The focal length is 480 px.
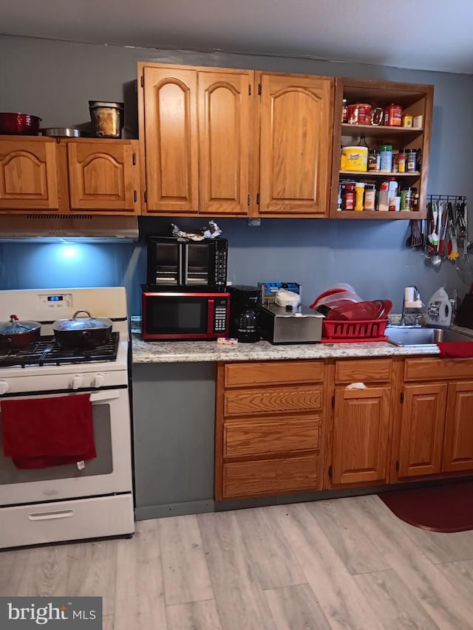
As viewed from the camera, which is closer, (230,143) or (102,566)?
(102,566)

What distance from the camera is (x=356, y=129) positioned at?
8.92 ft

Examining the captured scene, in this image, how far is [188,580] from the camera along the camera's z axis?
79.4 inches

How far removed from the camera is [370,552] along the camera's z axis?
2203mm

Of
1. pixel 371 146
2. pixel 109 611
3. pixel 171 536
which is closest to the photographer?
pixel 109 611

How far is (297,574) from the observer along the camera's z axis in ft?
6.75

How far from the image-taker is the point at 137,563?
2.11m

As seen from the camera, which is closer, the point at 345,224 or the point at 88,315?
the point at 88,315

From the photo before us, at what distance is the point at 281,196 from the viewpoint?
2578 millimetres

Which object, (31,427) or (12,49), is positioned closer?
(31,427)

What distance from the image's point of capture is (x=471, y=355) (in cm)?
256

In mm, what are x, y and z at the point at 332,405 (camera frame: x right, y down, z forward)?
(500, 471, 2494)

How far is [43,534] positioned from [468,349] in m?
2.31

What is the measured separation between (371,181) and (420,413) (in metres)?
1.38

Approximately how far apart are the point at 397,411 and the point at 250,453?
830 mm

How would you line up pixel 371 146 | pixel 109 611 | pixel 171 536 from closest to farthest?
pixel 109 611, pixel 171 536, pixel 371 146

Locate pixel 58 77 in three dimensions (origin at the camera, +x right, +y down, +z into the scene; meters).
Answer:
(-0.95, -1.26, 2.53)

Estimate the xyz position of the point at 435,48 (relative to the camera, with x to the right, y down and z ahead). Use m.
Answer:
(1.09, -1.46, 2.61)

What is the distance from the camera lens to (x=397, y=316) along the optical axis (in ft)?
10.3

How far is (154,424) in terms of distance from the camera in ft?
7.73

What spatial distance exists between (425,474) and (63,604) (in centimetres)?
193

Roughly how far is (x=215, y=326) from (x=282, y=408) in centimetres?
55

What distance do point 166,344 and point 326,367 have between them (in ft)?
2.72
